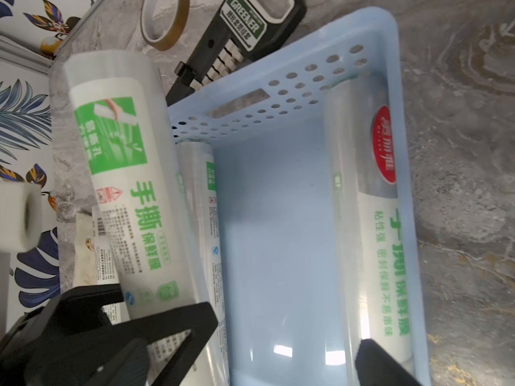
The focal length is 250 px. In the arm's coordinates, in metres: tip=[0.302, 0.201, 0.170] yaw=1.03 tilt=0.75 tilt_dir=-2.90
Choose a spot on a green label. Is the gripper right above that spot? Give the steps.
Green label: pixel (244, 23)
Going straight down, the gripper lands at: (343, 289)
Gap right in the image ≈ -0.100 m
Gap up in the image ≈ 0.248 m
Image right, in the arm's axes = (cos(yaw), sin(yaw)) = (cos(1.03), sin(1.03)) = (0.515, 0.857)
Image up, in the arm's axes = (-sin(yaw), cos(yaw)) = (-0.857, 0.515)
Move = gap right · image right + gap up · image up = -0.100 · (0.515, 0.857) + 0.248 · (-0.857, 0.515) = (-0.264, 0.042) m
Target = tip + move = (0.302, 0.201) + (-0.264, 0.042) = (0.038, 0.243) m
Length of the move = √((-0.264)² + 0.042²) = 0.267 m
Lined up (within 0.02 m)? 0.267 ≥ 0.02, so no
